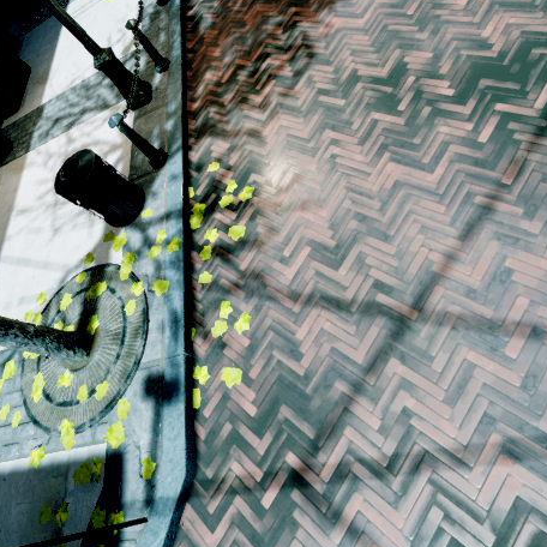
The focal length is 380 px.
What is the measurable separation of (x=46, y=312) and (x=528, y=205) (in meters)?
5.27

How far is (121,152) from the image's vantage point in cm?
542

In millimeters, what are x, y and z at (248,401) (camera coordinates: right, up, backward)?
(-222, -1091, -3486)

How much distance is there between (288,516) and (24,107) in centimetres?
868

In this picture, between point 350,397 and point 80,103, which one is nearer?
point 350,397

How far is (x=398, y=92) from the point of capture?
12.9ft

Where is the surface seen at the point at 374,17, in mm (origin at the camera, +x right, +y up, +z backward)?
(1251, 3174, -4465)

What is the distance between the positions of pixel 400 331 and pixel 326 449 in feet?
3.48

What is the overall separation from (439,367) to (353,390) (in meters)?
0.67

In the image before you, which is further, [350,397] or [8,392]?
[8,392]

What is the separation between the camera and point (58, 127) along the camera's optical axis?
655 cm

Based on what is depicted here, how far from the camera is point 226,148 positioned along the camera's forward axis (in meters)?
4.74

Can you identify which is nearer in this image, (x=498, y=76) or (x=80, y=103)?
(x=498, y=76)

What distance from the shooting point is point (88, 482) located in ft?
12.0

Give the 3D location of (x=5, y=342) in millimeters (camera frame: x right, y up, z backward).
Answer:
(-2439, -609, -3496)

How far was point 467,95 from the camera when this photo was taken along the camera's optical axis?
360cm

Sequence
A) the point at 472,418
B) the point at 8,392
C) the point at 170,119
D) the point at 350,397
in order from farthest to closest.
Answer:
the point at 170,119 > the point at 8,392 > the point at 350,397 > the point at 472,418

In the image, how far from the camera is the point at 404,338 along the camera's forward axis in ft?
10.3

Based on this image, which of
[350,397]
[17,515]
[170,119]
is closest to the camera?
[350,397]

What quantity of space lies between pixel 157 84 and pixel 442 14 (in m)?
4.06

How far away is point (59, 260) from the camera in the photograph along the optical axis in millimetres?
5106

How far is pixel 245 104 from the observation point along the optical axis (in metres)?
4.88

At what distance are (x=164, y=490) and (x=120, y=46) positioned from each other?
7216 millimetres
